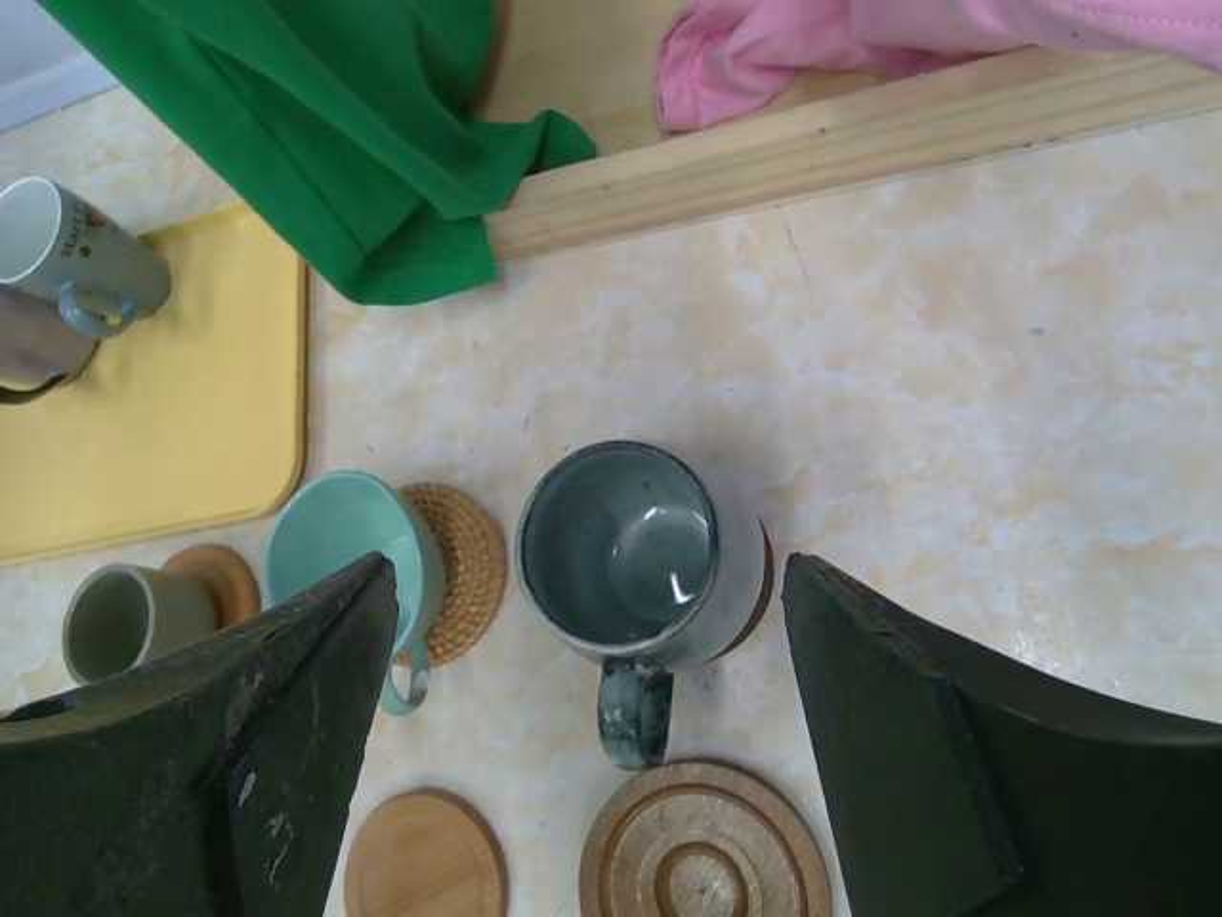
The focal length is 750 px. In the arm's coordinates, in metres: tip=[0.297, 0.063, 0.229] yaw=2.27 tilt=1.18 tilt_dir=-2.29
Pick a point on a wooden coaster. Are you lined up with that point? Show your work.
Wooden coaster: pixel (694, 839)
Spot straight below the gripper: (726, 621)
Offset right in the image ~ -0.029 m
Offset up in the image ~ -0.088 m
Image right, in the arm's axes = (cos(yaw), sin(yaw)) = (cos(2.27), sin(2.27)) = (-0.644, 0.765)
Image up, in the arm's axes = (-sin(yaw), cos(yaw)) = (-0.765, -0.644)
Move = offset right * image right + offset up * image up = -0.029 * (-0.644, 0.765) + (-0.088) * (-0.765, -0.644) = (0.086, 0.034) m
New position = tip + move = (0.297, 0.063) + (0.086, 0.034) = (0.383, 0.097) m
Distance to move = sqrt(0.086**2 + 0.034**2) = 0.092 m
Lined up (within 0.02 m)? 0.092 >= 0.02, so no
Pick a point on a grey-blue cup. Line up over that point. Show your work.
Grey-blue cup: pixel (642, 554)
Spot straight below the gripper: (726, 621)
Offset right in the image ~ -0.050 m
Offset up in the image ~ 0.037 m
Image right, in the arm's axes = (cos(yaw), sin(yaw)) = (cos(2.27), sin(2.27)) = (-0.644, 0.765)
Image up, in the arm's axes = (-sin(yaw), cos(yaw)) = (-0.765, -0.644)
Move = offset right * image right + offset up * image up = -0.050 * (-0.644, 0.765) + 0.037 * (-0.765, -0.644) = (0.004, -0.062) m
New position = tip + move = (0.297, 0.063) + (0.004, -0.062) = (0.301, 0.001) m
Distance to move = sqrt(0.004**2 + (-0.062)**2) = 0.062 m
Lined up before the move (within 0.02 m)? 0.062 >= 0.02, so no
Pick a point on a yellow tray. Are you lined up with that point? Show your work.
Yellow tray: pixel (176, 434)
Spot straight below the gripper: (726, 621)
Offset right in the image ~ -0.368 m
Offset up in the image ~ 0.131 m
Image right, in the arm's axes = (cos(yaw), sin(yaw)) = (cos(2.27), sin(2.27)) = (-0.644, 0.765)
Image up, in the arm's axes = (-sin(yaw), cos(yaw)) = (-0.765, -0.644)
Move = offset right * image right + offset up * image up = -0.368 * (-0.644, 0.765) + 0.131 * (-0.765, -0.644) = (0.137, -0.366) m
New position = tip + move = (0.297, 0.063) + (0.137, -0.366) = (0.434, -0.303) m
Distance to move = sqrt(0.137**2 + (-0.366)**2) = 0.391 m
Lined up (within 0.02 m)? 0.391 >= 0.02, so no
